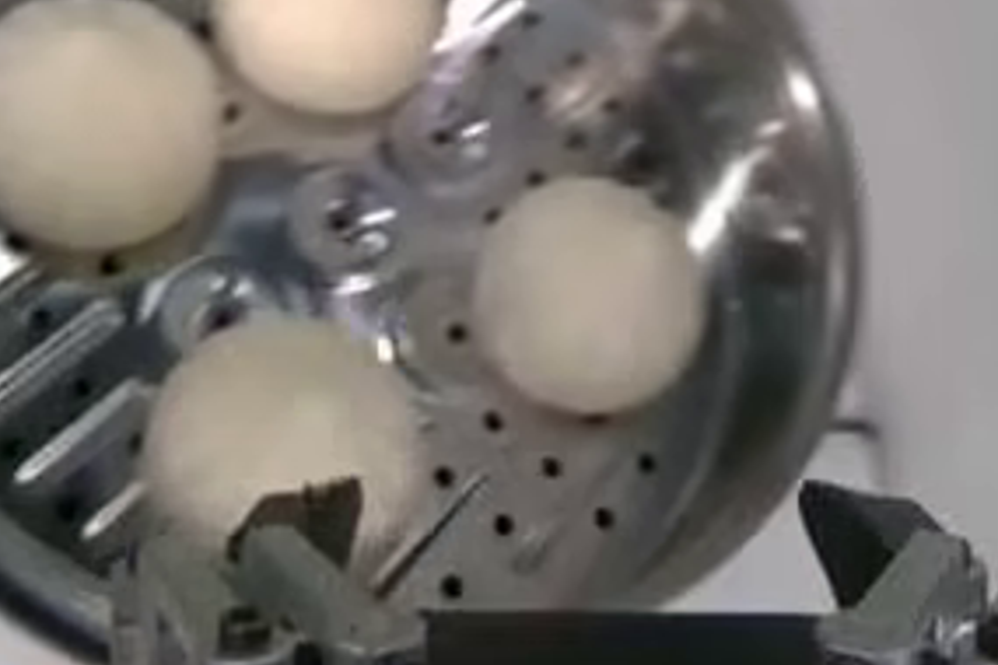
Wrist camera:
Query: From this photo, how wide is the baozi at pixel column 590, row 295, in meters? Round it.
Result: Roughly 0.07 m
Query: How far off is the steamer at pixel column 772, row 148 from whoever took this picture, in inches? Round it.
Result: Roughly 15 in
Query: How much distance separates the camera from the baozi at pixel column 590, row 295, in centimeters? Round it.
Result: Roughly 35 cm
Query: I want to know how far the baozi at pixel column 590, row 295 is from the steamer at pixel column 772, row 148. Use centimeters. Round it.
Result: Roughly 8 cm
